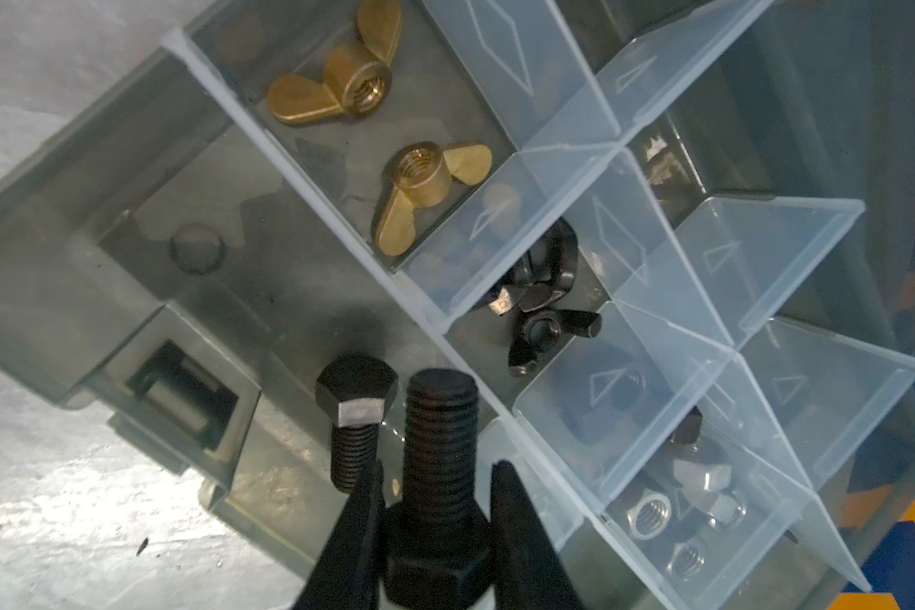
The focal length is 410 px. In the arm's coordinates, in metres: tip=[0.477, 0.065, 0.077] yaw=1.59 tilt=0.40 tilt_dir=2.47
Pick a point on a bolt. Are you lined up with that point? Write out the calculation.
Bolt: at (357, 381)
Going straight down, the gripper lands at: (400, 395)
Error right in the image ≈ -0.014 m
Error up in the image ≈ 0.007 m
Image right, in the arm's axes = (cos(yaw), sin(yaw)) = (cos(1.59), sin(1.59)) = (-0.019, 1.000)
Image up, in the arm's axes = (-sin(yaw), cos(yaw)) = (-1.000, -0.019)
Move = error right × image right + error up × image up = -0.014 × (-0.019, 1.000) + 0.007 × (-1.000, -0.019) = (-0.007, -0.014) m
Target = tip + move = (0.477, 0.065) + (-0.007, -0.014) = (0.470, 0.051) m
Length of the move = √((-0.007)² + (-0.014)²) = 0.016 m
Lined up (within 0.02 m)? 0.016 < 0.02, so yes
